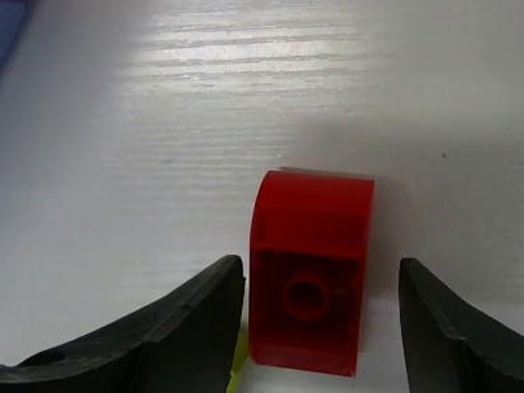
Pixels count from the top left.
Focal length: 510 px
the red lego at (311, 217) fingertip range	21 millimeters
